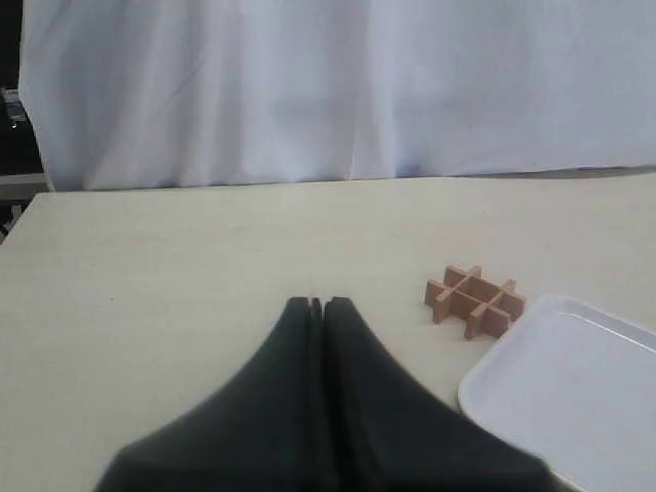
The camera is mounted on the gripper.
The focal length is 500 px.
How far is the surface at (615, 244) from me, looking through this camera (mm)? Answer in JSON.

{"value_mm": 566}

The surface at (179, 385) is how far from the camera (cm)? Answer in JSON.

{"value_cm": 36.8}

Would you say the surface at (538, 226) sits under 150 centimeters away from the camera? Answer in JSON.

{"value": true}

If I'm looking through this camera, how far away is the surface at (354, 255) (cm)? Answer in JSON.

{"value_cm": 52.9}

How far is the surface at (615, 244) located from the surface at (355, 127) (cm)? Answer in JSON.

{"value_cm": 33.1}

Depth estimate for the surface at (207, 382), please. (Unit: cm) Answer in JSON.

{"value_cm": 37.0}

